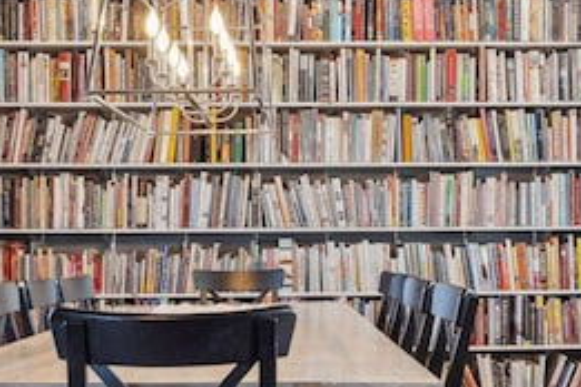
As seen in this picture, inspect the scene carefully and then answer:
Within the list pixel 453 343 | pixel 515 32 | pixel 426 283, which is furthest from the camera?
pixel 515 32

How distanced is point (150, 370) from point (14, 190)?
139 inches

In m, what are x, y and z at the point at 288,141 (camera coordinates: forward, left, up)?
(5.29, 0.01, 0.30)

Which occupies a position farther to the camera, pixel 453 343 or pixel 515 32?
pixel 515 32

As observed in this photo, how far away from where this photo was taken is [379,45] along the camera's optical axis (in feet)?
17.3

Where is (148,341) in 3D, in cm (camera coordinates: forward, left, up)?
(165, 26, -27)

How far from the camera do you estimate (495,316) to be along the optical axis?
5.26m

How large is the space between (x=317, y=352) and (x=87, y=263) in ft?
10.5

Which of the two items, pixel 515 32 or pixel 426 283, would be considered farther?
pixel 515 32

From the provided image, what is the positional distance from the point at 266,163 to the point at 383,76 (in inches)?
33.0

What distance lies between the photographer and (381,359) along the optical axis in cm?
217

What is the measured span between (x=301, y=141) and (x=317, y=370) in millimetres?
3359

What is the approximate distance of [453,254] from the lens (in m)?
5.30

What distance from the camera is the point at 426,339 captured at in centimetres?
290

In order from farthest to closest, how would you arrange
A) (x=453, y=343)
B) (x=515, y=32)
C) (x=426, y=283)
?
(x=515, y=32), (x=426, y=283), (x=453, y=343)

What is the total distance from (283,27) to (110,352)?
389 cm

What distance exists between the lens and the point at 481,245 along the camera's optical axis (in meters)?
5.32

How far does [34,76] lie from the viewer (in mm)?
5292

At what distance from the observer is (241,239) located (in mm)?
5390

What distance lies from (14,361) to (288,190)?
3201 millimetres

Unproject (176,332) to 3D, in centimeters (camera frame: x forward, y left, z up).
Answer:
(165, 21, -25)

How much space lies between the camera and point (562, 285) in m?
5.29
